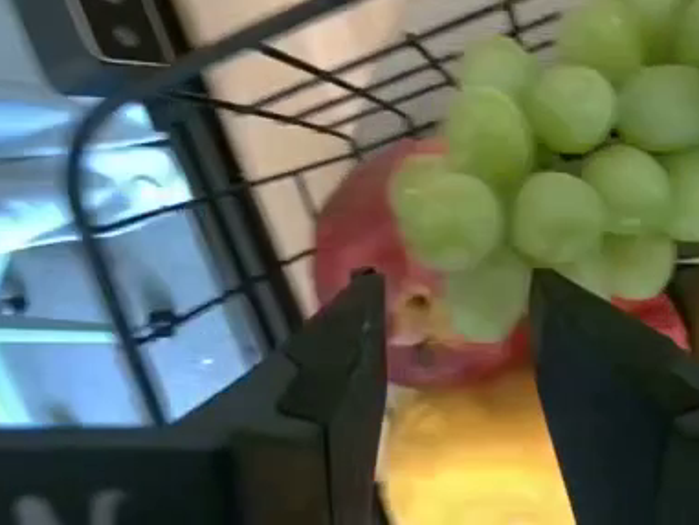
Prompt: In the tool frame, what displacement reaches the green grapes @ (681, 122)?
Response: Right: 1.6in / up: 1.2in / forward: 0.5in

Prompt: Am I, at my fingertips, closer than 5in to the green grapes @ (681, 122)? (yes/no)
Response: Yes

